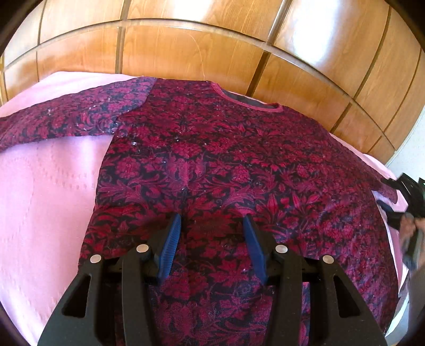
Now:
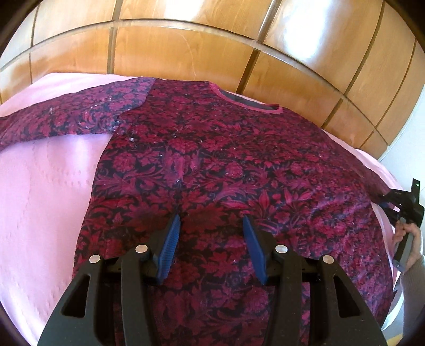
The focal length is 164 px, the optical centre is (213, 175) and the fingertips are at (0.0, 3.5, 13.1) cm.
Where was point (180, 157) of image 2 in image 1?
[185, 163]
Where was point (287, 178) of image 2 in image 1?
[294, 181]
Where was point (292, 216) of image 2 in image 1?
[301, 221]
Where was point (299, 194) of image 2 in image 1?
[307, 197]
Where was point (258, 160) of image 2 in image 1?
[264, 163]
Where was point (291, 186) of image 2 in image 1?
[298, 189]
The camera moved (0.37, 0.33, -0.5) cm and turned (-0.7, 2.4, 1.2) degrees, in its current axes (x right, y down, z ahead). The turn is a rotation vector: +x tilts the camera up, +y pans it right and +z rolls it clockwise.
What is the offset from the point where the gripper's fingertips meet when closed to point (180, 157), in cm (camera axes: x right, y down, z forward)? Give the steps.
Match in image 1: (185, 163)
Lens distortion: small
Without the rotation = (185, 163) rotated by (0.7, -2.4, -1.2) degrees = (178, 162)
Shift in y = 162 - 157 = 5 px, too small to triangulate
Estimated depth ≈ 14.2 cm
Right of the camera = (x - centre x) * depth / focal length = (180 - 213) * 14.2 / 164 = -2.9 cm
Down from the camera = (y - centre y) * depth / focal length = (157 - 175) * 14.2 / 164 = -1.6 cm
From the fingertips = (right, down, depth) - fingertips = (-2.9, -1.6, 14.2) - (0.0, 3.5, 13.1) = (-2.9, -5.1, 1.1) cm
Between the fingers? no
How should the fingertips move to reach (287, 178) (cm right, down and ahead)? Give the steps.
Match in image 1: (294, 181)
Lens distortion: small
Without the rotation = (294, 181) rotated by (0.7, -2.4, -1.2) degrees = (286, 177)
Shift in x = 286 - 287 = -1 px, too small to triangulate
Estimated depth ≈ 16.8 cm
Right of the camera ≈ 8.2 cm
Down from the camera ≈ 0.3 cm
From the fingertips = (right, down, depth) - fingertips = (8.2, 0.3, 16.8) - (0.0, 3.5, 13.1) = (8.2, -3.2, 3.7) cm
Between the fingers? no
